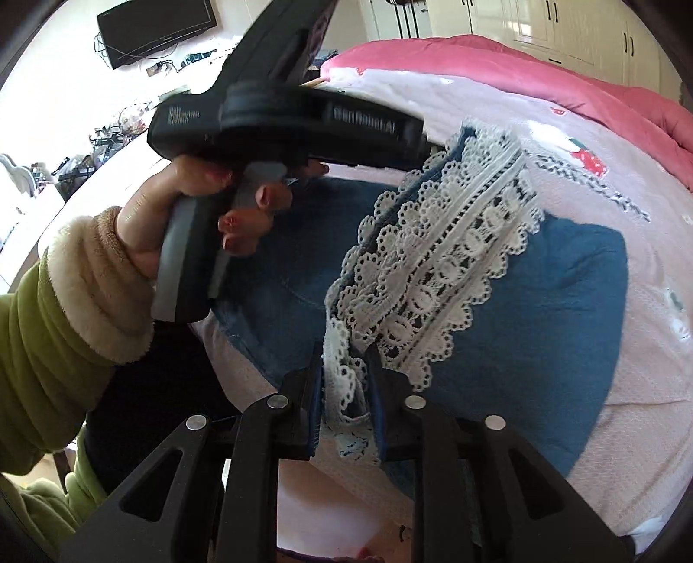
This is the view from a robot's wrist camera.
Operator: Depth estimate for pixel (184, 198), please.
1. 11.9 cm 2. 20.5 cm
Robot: 1
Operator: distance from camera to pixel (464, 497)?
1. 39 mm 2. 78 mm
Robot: 1
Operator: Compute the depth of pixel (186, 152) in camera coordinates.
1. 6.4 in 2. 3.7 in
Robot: 2
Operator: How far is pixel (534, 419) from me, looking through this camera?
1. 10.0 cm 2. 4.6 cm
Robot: 1
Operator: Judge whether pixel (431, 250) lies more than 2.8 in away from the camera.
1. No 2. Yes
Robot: 2
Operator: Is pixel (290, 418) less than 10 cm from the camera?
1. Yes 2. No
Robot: 1
